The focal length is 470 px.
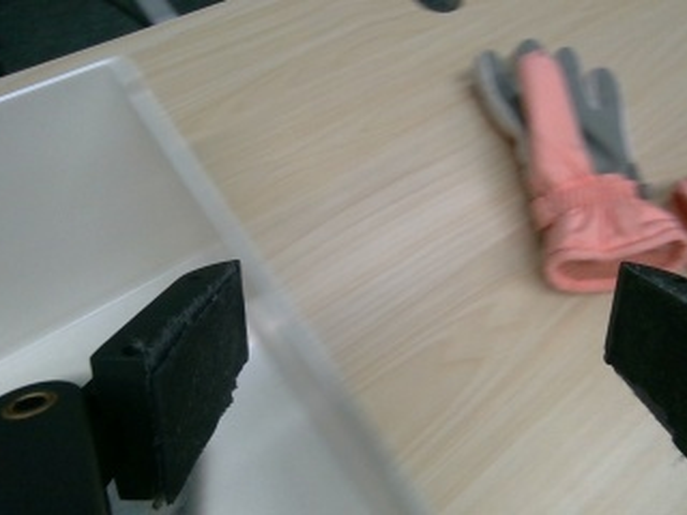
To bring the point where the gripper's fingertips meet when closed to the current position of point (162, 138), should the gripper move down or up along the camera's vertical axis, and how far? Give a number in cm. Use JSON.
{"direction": "up", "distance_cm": 5.3}

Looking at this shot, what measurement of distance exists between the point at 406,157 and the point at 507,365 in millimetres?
166

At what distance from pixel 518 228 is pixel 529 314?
0.06 m

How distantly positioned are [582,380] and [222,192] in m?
0.27

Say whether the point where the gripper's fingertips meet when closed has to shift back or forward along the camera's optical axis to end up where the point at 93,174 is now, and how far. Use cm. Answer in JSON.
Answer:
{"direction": "forward", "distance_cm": 9.7}

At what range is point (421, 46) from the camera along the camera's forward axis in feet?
1.31

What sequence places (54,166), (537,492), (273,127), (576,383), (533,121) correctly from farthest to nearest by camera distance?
(273,127), (533,121), (576,383), (537,492), (54,166)

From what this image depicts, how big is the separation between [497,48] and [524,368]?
284 millimetres

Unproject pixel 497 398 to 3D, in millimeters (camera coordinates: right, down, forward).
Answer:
(92, 84, 271)

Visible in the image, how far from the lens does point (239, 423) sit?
0.860 ft

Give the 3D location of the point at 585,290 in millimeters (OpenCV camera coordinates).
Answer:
(161, 22, 296)

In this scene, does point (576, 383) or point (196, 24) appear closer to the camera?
point (576, 383)

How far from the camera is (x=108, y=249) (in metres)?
0.25

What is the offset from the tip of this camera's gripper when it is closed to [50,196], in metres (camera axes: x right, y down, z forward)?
(-0.143, -0.033, 0.095)

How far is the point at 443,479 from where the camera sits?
25.2 centimetres

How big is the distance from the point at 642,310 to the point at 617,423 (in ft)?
0.76

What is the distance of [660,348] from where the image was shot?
77mm

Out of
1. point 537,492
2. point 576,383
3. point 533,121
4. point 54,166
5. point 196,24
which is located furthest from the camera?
point 196,24

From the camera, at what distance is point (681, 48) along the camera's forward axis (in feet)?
1.36

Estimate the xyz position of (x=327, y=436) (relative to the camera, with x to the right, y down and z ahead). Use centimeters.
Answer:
(-0.8, 9.9, 25.8)

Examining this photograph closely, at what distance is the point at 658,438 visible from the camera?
0.26 m

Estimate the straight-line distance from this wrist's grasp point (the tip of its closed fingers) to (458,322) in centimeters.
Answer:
18.9

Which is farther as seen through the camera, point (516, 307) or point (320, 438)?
point (516, 307)

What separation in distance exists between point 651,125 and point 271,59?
12.75 inches

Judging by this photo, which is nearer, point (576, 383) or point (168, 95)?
point (576, 383)

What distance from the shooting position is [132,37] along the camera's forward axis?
1.278 feet

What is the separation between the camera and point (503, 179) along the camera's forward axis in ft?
1.12
